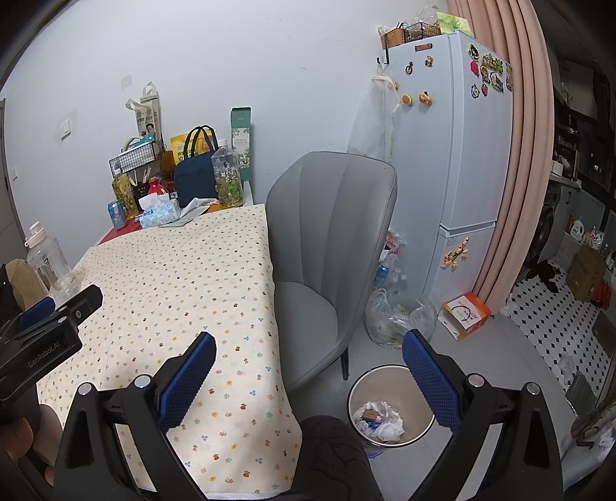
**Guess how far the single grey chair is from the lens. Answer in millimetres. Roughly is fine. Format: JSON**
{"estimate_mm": 712}

